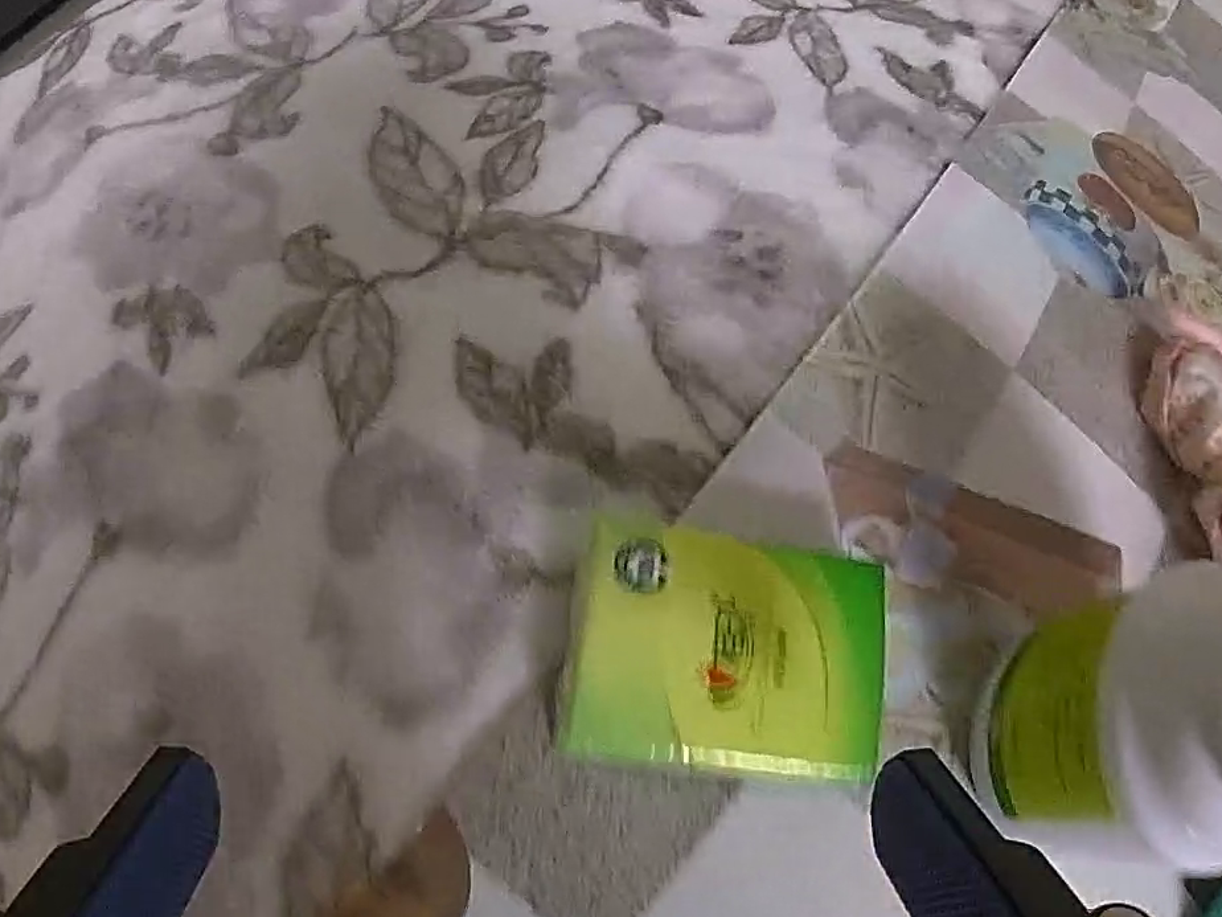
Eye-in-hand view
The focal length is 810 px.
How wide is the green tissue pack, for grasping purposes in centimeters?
4.5 centimeters
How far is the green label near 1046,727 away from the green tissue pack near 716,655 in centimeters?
7.0 centimeters
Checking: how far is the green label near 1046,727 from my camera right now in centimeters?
13.3 centimeters
